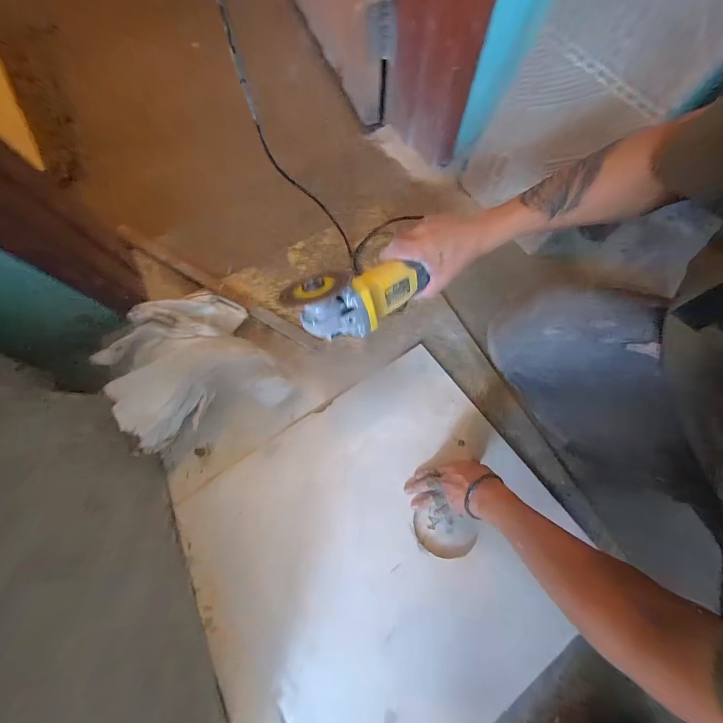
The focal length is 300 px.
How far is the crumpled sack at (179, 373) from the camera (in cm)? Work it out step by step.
Edges: (114, 418), (272, 356)
True span ≈ 33.8 cm
Span in pixels = √((272 - 114)² + (418 - 356)²) = 170 px
Distance = focal length × true span / span in pixels = 300 × 33.8 / 170 = 59.6 cm
